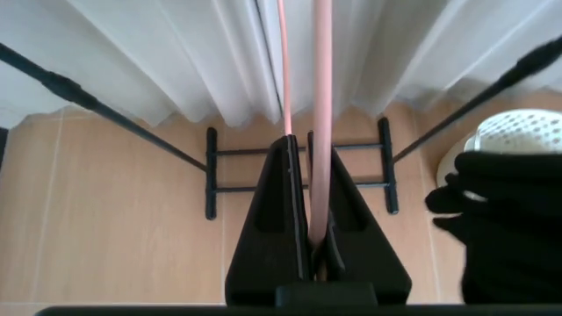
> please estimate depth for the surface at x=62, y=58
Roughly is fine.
The surface at x=62, y=58 has a depth from the camera of 81 cm.
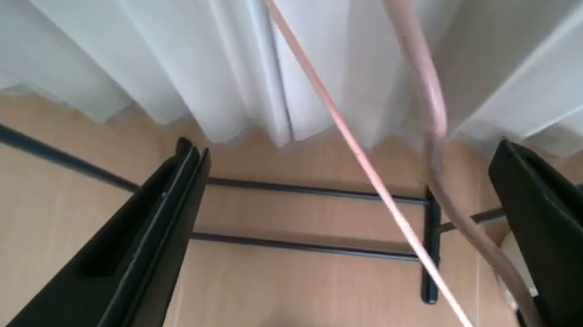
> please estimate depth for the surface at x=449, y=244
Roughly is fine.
The surface at x=449, y=244 has a depth from the camera of 111 cm.
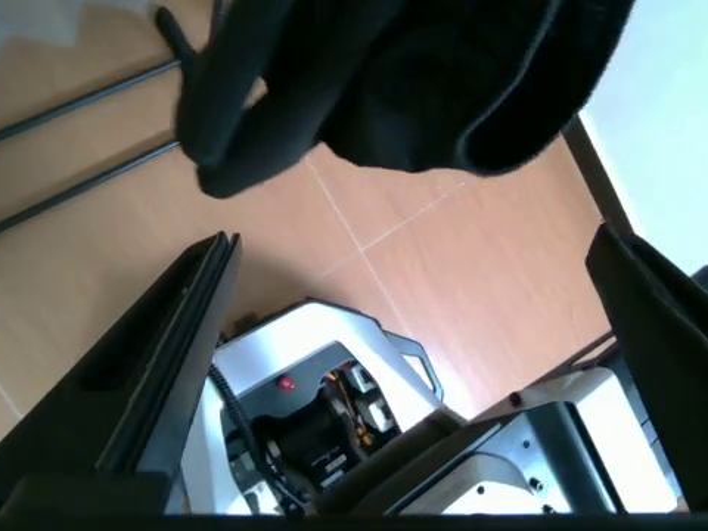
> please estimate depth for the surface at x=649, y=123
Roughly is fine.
The surface at x=649, y=123 has a depth from the camera of 135 cm.
